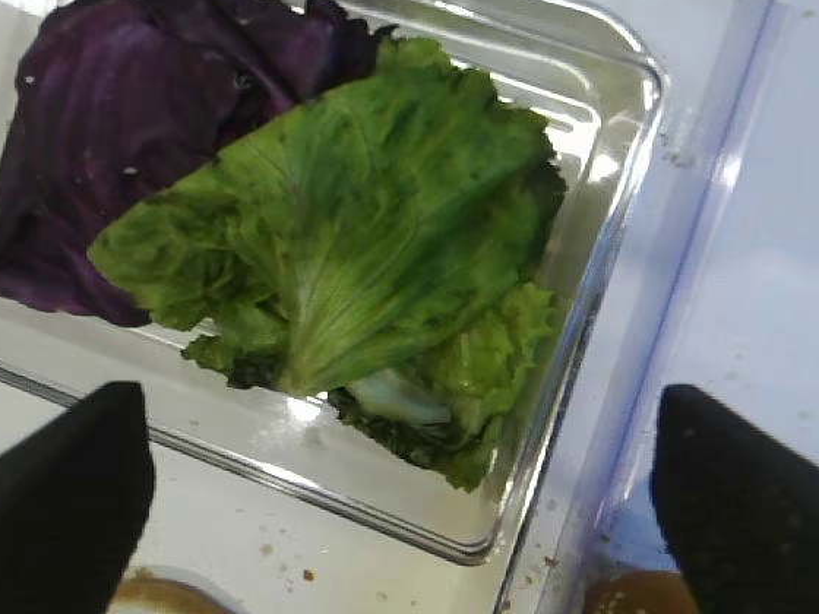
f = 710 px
Query: If a robot mixed up left and right and fetched what it thought was the right one of the cabbage and the lettuce in this image, which would it bring, the cabbage or the lettuce?
Result: The cabbage.
Query: If you faced the camera, which of your ears, right or left, would be nearer to the cabbage?
Result: Right.
